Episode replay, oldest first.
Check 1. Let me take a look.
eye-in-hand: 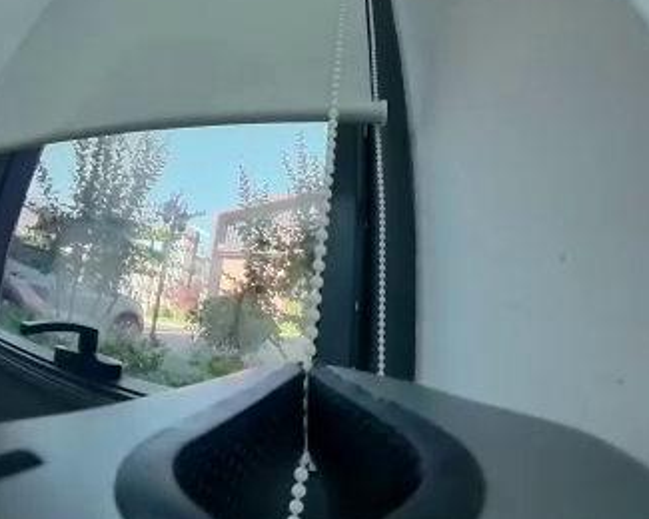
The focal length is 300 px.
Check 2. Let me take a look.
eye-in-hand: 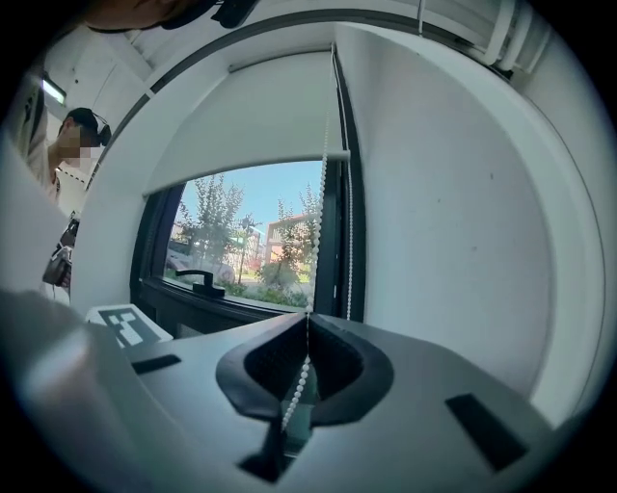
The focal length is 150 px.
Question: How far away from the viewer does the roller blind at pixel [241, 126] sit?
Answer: 0.319 m

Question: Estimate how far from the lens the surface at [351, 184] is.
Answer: 0.262 m

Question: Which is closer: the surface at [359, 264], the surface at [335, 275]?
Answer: the surface at [359, 264]

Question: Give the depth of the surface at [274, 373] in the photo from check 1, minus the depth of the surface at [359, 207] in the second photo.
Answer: -0.149 m

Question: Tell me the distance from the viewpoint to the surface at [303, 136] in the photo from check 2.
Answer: 0.281 m

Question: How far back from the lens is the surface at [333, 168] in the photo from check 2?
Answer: 0.318 m

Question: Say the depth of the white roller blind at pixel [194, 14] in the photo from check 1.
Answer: 0.313 m

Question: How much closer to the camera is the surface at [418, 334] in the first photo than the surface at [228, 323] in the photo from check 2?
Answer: 0.048 m

